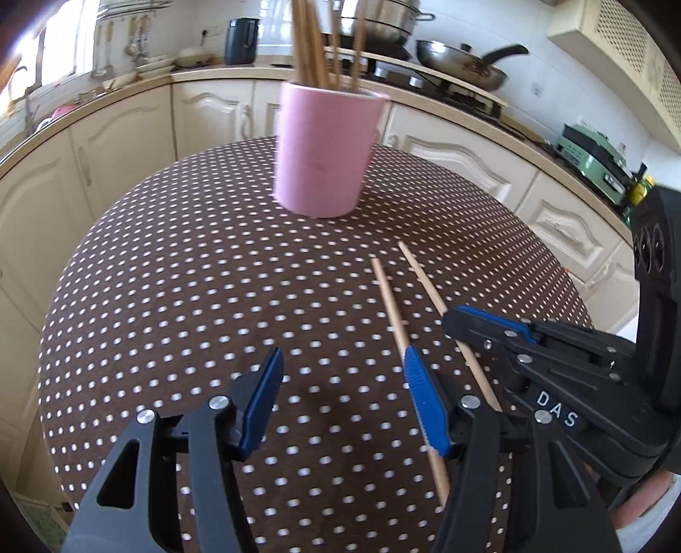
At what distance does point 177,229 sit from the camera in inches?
7.27

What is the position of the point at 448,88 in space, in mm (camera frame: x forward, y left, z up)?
(650, -356, 665)

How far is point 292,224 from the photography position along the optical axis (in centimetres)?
21.1

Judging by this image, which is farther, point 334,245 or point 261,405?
point 334,245

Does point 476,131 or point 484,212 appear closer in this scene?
point 484,212

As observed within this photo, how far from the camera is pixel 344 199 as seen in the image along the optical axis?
220 millimetres

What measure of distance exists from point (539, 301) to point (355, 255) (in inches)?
7.81

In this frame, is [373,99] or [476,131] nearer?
[373,99]

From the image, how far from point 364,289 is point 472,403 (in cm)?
11.7

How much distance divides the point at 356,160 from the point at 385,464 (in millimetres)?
210

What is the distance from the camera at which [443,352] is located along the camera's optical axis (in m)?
0.159

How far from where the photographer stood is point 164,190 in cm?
21.7

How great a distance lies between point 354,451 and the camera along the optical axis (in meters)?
0.111

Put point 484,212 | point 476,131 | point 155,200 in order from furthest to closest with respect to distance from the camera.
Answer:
point 476,131
point 484,212
point 155,200

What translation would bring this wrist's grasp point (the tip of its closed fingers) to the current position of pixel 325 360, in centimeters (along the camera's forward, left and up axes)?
(1.1, 1.0, -0.8)

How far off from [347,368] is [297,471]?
0.063m

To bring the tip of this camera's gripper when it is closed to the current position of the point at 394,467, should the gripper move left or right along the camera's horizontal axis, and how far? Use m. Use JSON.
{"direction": "right", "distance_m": 0.026}

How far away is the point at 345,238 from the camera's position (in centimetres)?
21.3

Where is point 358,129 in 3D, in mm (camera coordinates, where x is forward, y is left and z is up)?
(171, -11, 115)

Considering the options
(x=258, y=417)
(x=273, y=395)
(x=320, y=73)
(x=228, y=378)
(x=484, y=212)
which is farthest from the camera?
(x=484, y=212)

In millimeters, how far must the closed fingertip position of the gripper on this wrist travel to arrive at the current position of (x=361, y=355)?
21

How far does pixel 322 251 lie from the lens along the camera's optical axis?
197 mm

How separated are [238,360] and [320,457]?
2.64 inches

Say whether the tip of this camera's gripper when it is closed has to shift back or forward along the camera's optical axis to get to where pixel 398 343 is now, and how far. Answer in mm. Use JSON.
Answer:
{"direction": "forward", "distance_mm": 27}

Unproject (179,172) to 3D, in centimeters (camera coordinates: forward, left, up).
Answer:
(24.1, 19.0, 13.0)

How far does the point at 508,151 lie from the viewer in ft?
1.611

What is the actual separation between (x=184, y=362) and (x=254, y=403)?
0.242 feet
